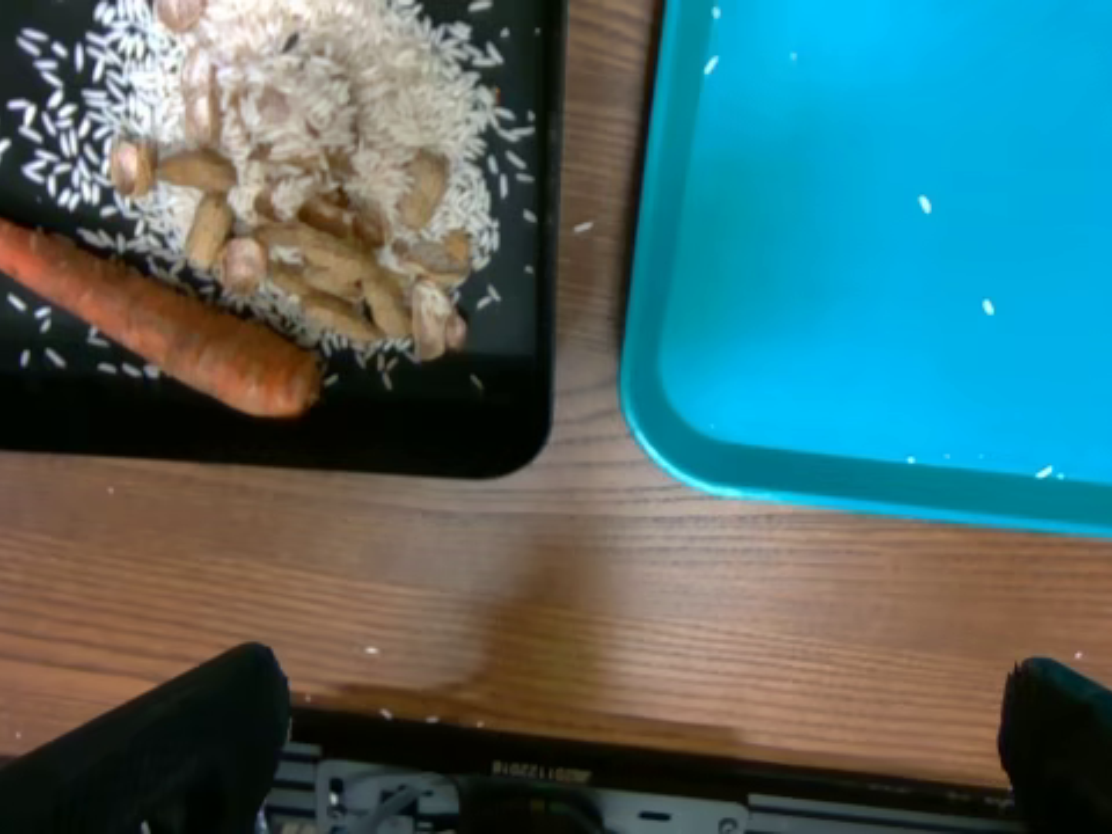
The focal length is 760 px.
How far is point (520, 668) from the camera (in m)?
0.34
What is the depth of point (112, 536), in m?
0.30
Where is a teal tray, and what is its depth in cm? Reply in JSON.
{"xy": [1006, 293], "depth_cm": 25.9}
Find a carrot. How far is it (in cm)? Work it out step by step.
Position in the image: (218, 350)
Edge pixels: (110, 336), (140, 276)
Apparent span = √((140 - 110)² + (336 - 276)²) = 67 px
True span ≈ 2.1 cm
Distance from the camera = focal length × true span / apparent span = 760 × 2.1 / 67 = 23.8 cm
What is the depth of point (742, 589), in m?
0.32
